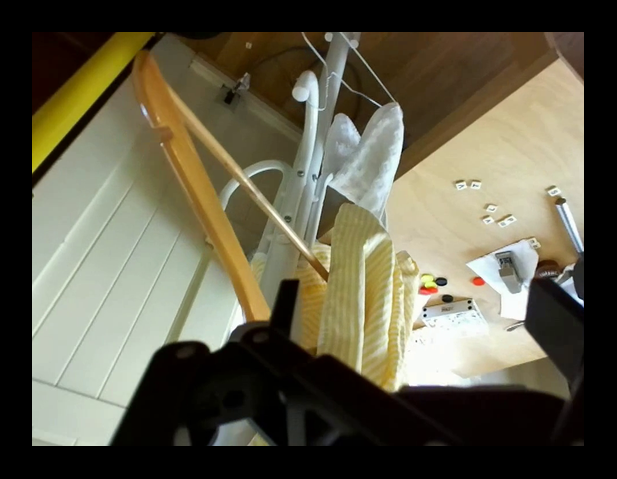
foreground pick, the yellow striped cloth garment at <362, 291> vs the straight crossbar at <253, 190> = The straight crossbar.
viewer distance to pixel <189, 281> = 114.0 cm.
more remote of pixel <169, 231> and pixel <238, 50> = Pixel <238, 50>.
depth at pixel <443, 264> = 105.1 cm.
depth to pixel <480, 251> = 99.0 cm.
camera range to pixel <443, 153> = 79.3 cm.
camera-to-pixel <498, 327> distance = 120.4 cm.
